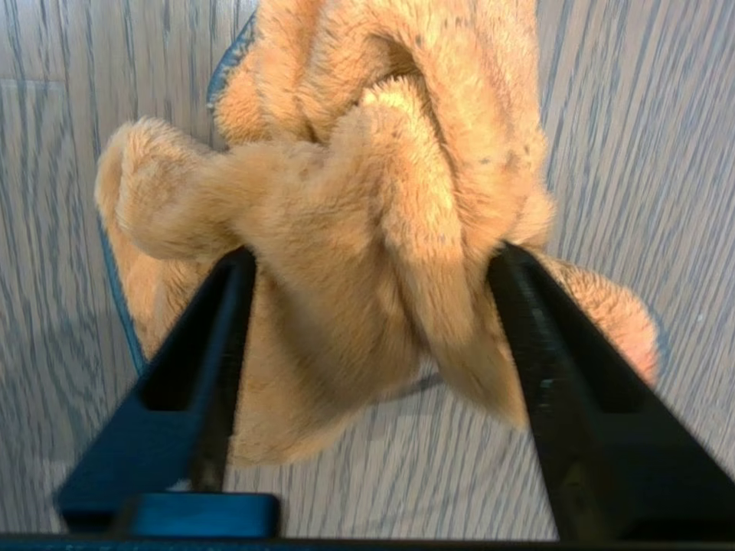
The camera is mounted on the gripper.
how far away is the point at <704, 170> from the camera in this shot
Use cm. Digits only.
18.4
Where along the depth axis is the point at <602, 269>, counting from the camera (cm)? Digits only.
19.3
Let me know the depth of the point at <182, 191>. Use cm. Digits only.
10.9
